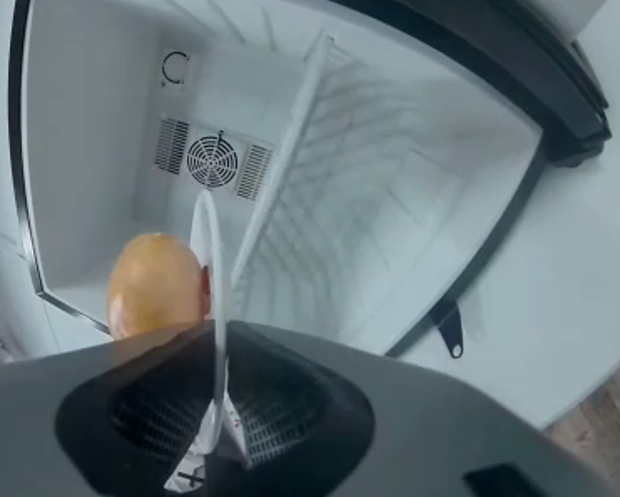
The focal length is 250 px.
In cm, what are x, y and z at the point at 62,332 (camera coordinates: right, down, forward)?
(-185.4, 79.3, 138.2)

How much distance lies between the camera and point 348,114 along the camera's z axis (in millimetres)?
334

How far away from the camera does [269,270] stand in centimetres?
47.7

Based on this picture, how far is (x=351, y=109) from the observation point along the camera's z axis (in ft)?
1.082

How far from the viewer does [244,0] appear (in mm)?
107

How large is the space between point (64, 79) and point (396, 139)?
42.0 cm

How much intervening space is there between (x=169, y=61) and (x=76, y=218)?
0.264 metres

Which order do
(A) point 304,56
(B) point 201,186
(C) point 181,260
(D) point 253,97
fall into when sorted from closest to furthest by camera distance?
(C) point 181,260, (A) point 304,56, (D) point 253,97, (B) point 201,186

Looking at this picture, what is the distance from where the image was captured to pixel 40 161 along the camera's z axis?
0.469 ft

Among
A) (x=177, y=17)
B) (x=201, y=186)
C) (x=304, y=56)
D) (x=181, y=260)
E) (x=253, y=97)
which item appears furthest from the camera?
(x=201, y=186)

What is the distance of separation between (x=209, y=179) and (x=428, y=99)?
0.311m

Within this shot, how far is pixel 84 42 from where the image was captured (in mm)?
123

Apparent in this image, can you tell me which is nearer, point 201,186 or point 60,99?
point 60,99

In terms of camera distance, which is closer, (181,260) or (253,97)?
(181,260)

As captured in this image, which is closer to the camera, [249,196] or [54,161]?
[54,161]

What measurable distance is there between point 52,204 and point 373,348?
0.400 metres

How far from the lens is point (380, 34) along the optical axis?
0.120m

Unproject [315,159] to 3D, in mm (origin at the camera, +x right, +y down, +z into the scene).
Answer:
(11, -130, 367)

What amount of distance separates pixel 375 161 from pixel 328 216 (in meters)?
0.113

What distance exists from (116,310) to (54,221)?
0.208m

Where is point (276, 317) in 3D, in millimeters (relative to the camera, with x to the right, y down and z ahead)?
(-50, 110, 409)

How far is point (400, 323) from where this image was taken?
27.2cm

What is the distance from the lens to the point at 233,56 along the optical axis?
0.876ft
